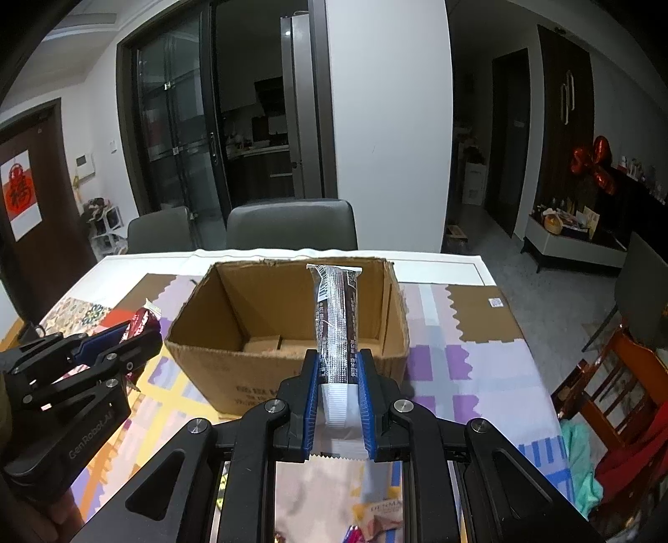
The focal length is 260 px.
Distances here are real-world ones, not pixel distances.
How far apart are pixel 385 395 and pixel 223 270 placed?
11.97 inches

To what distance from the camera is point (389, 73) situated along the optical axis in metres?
0.888

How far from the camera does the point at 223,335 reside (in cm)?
33.9

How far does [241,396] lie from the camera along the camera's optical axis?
251mm

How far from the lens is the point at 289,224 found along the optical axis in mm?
681

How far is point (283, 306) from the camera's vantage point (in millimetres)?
359

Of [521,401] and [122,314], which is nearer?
[521,401]

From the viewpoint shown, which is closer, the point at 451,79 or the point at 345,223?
the point at 345,223

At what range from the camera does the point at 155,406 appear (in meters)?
0.298

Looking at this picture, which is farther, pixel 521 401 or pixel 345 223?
pixel 345 223

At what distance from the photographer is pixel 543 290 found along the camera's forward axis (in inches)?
61.98

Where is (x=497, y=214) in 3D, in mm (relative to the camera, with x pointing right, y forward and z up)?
(1963, 2644, 900)

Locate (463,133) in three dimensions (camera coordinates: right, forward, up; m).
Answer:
(1.821, 2.921, 2.233)

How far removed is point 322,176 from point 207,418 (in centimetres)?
132.1

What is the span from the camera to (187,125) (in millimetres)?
1227

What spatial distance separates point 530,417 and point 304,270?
14.90 inches

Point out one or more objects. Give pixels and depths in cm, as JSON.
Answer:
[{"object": "long dark packet", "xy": [336, 326], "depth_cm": 12.3}]

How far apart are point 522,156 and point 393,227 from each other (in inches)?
74.68
